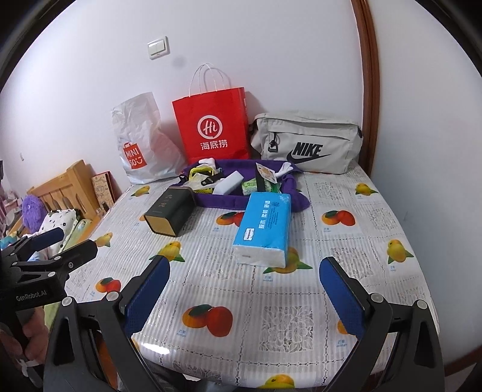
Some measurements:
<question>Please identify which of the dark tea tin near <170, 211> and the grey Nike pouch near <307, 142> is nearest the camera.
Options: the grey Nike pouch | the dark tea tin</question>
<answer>the dark tea tin</answer>
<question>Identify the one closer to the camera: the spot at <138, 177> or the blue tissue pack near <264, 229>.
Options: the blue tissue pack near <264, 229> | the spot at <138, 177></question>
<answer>the blue tissue pack near <264, 229></answer>
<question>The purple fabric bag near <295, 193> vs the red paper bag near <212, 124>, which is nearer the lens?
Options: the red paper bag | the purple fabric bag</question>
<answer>the purple fabric bag</answer>
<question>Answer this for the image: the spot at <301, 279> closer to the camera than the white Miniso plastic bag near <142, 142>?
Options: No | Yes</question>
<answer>Yes</answer>
